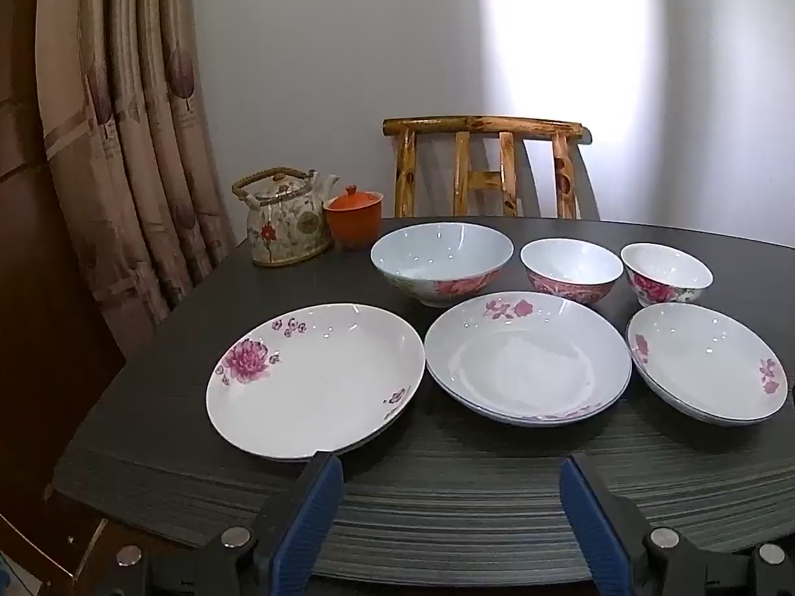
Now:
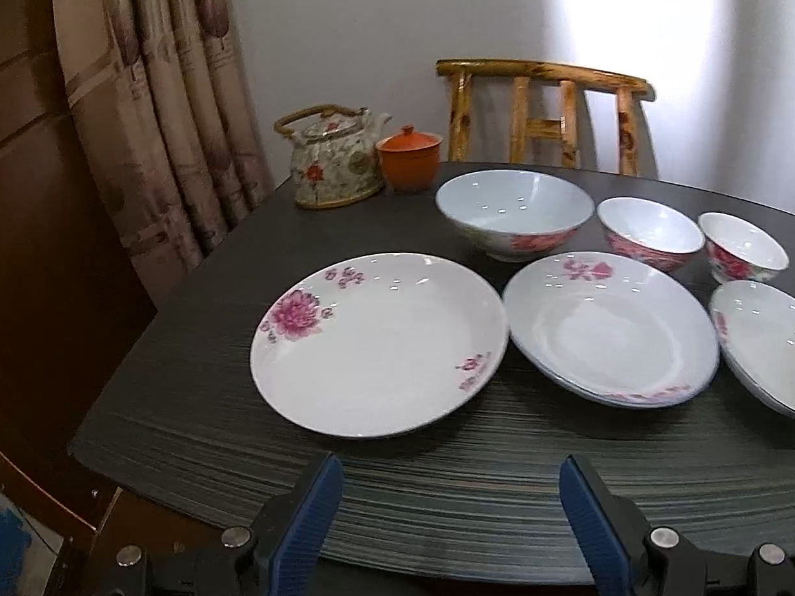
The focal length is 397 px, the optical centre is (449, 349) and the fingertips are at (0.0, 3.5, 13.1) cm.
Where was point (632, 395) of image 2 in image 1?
[545, 415]
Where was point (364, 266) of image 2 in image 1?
[305, 316]
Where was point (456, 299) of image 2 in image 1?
[383, 342]
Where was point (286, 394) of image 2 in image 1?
[237, 428]
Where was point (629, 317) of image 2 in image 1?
[546, 347]
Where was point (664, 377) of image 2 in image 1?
[577, 397]
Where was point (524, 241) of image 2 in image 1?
[446, 286]
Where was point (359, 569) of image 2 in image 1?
[322, 579]
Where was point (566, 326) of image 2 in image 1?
[486, 359]
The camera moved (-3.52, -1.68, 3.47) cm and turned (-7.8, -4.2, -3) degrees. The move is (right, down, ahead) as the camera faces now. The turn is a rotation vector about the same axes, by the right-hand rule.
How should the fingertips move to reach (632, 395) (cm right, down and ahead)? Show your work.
Match in image 1: (545, 415)
Lens distortion: too large to triangulate
Depth ≈ 25.2 cm
Right of the camera ≈ 12.6 cm
Down from the camera ≈ 3.1 cm
From the fingertips = (right, down, depth) − fingertips = (12.6, 3.1, 25.2) − (0.0, 3.5, 13.1) = (12.6, -0.4, 12.1) cm
Would closing now pinch that exact spot? no
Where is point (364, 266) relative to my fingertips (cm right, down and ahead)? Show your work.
Match in image 1: (305, 316)
Lens distortion: too large to triangulate
Depth ≈ 34.6 cm
Right of the camera ≈ -7.7 cm
Down from the camera ≈ -7.5 cm
From the fingertips = (right, down, depth) − fingertips = (-7.7, -7.5, 34.6) − (0.0, 3.5, 13.1) = (-7.7, -11.0, 21.5) cm
Would closing now pinch that exact spot? no
